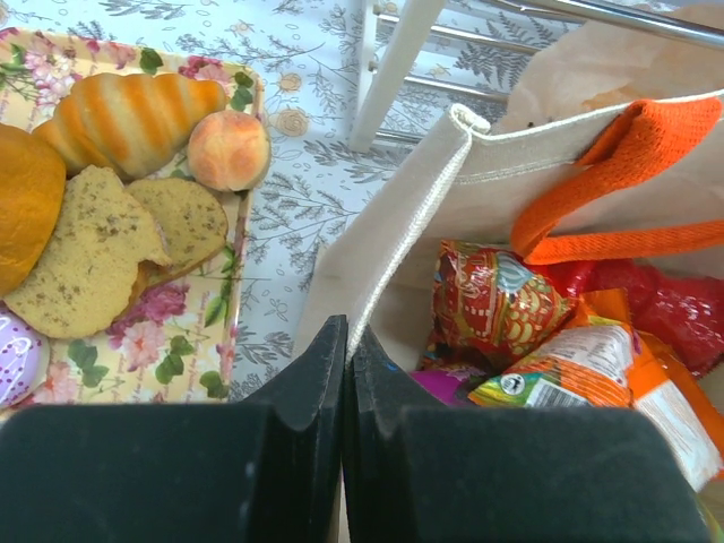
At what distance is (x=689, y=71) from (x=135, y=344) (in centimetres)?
41.1

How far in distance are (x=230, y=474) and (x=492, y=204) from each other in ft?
0.598

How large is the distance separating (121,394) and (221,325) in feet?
0.280

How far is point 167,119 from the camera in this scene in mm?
328

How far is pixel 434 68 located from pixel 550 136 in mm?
322

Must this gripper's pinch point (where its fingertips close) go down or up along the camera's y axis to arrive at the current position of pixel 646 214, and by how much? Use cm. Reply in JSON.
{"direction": "up", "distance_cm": 4.9}

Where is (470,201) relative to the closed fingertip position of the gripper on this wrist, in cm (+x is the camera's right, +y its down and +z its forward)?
(5.1, -4.9, 3.9)

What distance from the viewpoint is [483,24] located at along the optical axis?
445mm

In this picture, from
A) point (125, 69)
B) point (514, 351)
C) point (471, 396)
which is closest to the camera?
point (471, 396)

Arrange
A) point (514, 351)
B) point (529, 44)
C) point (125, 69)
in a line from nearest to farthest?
point (514, 351) < point (125, 69) < point (529, 44)

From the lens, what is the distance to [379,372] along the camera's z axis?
95 mm

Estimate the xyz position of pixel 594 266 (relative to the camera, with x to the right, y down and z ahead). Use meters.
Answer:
(0.150, -0.006, 0.274)

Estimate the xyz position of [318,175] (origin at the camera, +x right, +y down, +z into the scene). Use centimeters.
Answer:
(-3.0, -8.6, 38.4)

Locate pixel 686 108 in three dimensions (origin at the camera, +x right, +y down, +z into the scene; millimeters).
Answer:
(104, -52, 137)

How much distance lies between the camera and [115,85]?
1.036 ft

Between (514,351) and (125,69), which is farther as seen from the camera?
(125,69)

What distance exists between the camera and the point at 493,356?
0.266 meters

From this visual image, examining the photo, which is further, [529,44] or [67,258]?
[529,44]

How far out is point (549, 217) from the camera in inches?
7.44

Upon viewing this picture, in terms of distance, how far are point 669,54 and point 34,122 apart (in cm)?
45.7

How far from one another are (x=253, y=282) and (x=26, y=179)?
16.2cm

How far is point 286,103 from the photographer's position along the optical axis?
1.282 feet

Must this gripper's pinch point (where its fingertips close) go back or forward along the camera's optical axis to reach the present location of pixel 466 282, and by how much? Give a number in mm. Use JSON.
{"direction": "forward", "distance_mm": 106}

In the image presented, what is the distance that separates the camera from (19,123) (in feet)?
1.131

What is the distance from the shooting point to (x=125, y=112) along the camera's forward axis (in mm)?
311

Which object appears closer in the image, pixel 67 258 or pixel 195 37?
pixel 67 258

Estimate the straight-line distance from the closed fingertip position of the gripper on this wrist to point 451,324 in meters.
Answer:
0.137
